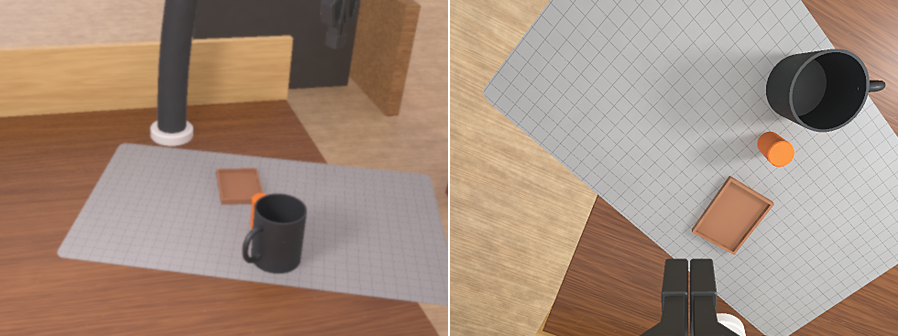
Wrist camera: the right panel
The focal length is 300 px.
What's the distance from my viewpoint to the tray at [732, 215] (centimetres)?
About 45 cm.
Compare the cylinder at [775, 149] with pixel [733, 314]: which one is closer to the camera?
The cylinder at [775, 149].
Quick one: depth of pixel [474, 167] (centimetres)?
About 118 cm.
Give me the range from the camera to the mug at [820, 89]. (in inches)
About 15 in.
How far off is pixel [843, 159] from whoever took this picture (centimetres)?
About 42 cm.
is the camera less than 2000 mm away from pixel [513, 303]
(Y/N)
Y.
